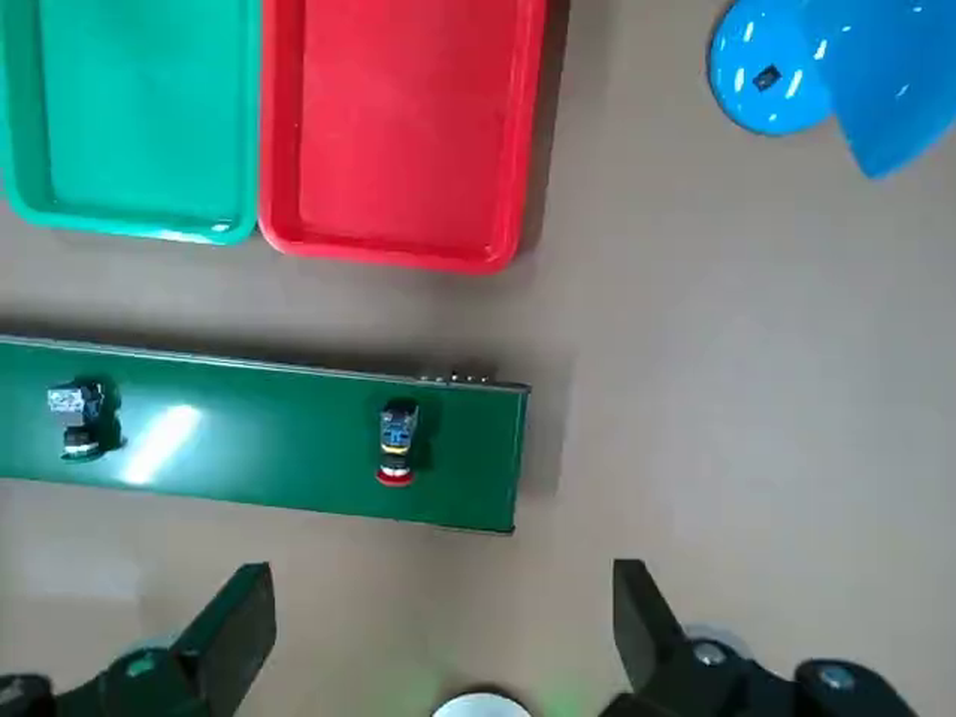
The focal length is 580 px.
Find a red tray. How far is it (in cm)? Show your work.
Pixel: (399, 100)
Edges: (263, 130), (530, 137)
Size in the image = √((530 - 263)² + (137 - 130)²) = 267 px
Real size ≈ 25.9 cm
Distance from the camera = focal length × real size / size in the image = 580 × 25.9 / 267 = 56.3 cm
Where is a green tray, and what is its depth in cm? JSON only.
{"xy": [130, 96], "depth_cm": 58.4}
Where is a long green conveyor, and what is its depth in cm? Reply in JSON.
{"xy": [220, 429], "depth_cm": 59.1}
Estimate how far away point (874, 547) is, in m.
0.66
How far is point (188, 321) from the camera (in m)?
0.64
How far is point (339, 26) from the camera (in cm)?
56.0
